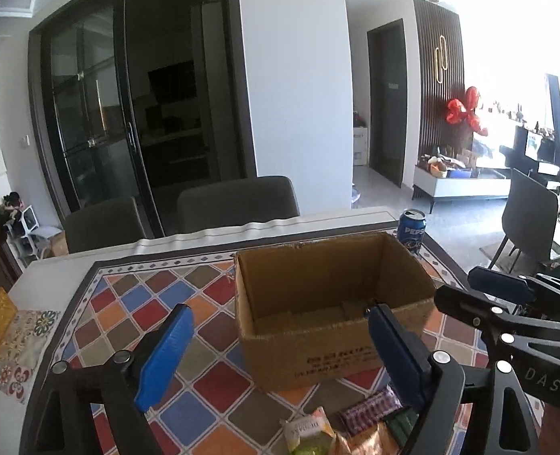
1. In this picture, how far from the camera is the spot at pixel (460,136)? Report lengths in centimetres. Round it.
I'd estimate 201cm.
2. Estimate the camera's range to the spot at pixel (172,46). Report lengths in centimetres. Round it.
Roughly 236cm.
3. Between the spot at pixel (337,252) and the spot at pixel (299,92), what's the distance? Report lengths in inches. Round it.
Looks like 45in.
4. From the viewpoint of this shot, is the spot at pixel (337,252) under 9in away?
no
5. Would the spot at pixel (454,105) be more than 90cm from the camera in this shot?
yes
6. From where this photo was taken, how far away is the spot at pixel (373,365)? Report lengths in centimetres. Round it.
I'd say 29cm.
